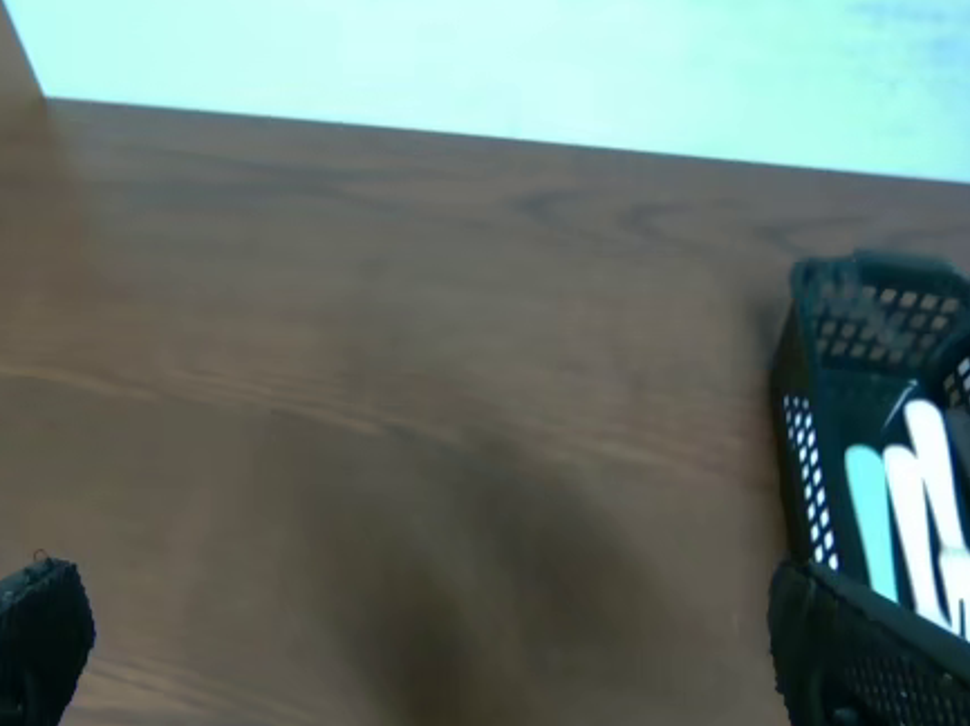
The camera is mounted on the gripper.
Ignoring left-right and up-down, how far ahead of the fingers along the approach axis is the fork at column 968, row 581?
8 in
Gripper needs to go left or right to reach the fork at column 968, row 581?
right
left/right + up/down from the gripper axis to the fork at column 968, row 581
11 in to the right, 8 in down
